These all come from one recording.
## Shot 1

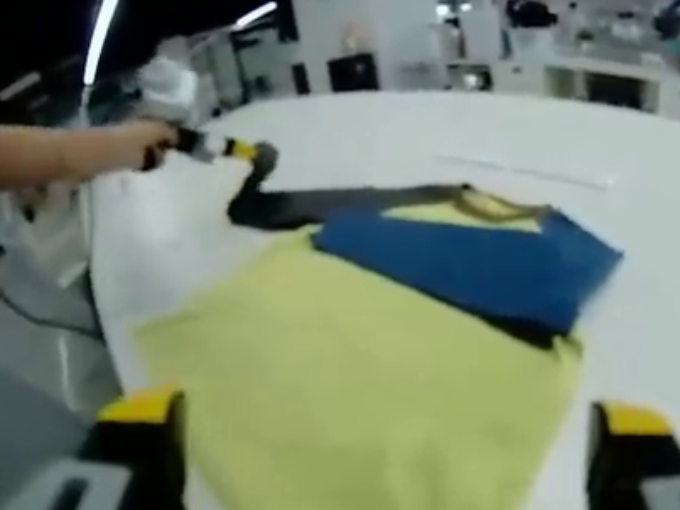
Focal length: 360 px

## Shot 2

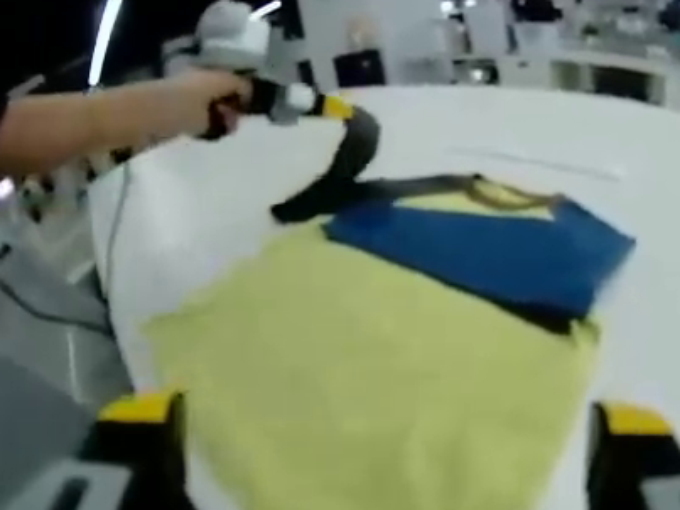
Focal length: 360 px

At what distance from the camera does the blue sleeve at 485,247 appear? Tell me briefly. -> Depth: 31.9cm.
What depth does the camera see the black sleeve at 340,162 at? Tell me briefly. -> Roughly 40.9cm from the viewpoint.
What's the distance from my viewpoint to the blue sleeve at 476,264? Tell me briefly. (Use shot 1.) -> Roughly 31.8cm from the viewpoint.
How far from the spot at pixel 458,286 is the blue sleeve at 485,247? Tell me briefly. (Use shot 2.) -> Around 5.7cm.
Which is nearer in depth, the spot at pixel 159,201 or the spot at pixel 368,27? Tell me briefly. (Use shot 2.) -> The spot at pixel 159,201, I think.
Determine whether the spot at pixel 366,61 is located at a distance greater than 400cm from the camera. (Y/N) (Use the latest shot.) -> N
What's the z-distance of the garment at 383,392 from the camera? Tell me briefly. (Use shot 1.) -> Roughly 23.4cm.
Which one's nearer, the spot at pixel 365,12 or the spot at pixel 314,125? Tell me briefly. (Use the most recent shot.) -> Looks like the spot at pixel 314,125.
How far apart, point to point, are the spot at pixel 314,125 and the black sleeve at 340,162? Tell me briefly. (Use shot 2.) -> Around 61.3cm.
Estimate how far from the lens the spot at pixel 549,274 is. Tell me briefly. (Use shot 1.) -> 27.3cm from the camera.
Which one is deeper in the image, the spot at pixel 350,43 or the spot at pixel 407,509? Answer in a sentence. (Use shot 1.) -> The more distant is the spot at pixel 350,43.
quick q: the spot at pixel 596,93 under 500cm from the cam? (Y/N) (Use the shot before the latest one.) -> Y
